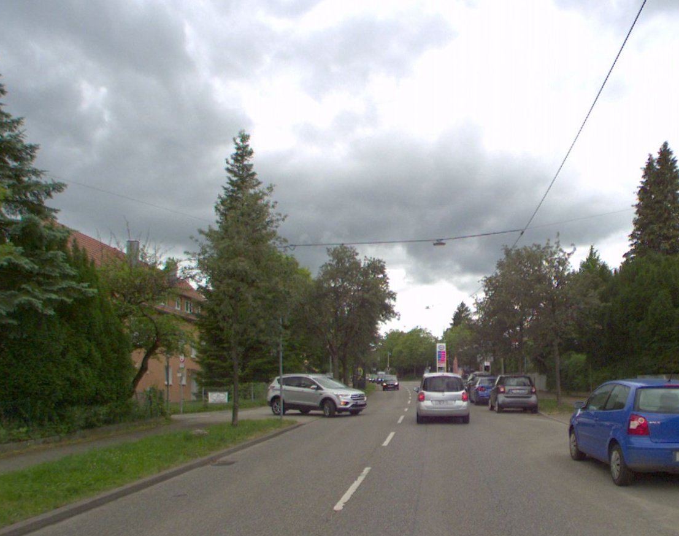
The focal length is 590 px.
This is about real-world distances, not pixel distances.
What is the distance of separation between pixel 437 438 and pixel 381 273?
101 feet

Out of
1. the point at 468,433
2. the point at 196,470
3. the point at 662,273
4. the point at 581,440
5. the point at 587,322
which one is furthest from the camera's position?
the point at 587,322

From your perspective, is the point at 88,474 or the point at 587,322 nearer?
the point at 88,474

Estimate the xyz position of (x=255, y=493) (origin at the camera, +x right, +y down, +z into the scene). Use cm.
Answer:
(-110, 299, 794)

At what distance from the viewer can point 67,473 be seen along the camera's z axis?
9.55m

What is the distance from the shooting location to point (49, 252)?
14.9 metres

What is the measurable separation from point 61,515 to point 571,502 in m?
5.98

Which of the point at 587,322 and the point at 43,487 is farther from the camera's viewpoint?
the point at 587,322

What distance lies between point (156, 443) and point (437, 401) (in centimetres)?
792

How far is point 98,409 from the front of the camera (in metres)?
16.4

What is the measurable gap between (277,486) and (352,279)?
32901 mm

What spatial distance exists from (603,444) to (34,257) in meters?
13.1

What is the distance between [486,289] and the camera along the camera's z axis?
3314 centimetres

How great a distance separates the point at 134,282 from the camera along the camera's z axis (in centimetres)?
1949

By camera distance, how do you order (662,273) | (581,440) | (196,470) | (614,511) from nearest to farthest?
(614,511) → (581,440) → (196,470) → (662,273)

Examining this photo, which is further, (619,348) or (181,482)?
(619,348)

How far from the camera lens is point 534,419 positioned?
1831cm

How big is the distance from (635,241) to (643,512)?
131 feet

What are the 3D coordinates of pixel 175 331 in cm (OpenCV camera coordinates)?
(-535, 222, 2126)

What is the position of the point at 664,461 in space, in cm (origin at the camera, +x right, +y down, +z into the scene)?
(419, 241, 682)

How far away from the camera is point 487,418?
1876 cm

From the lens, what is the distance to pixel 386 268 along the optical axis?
43.1m

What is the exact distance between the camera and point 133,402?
20.9m
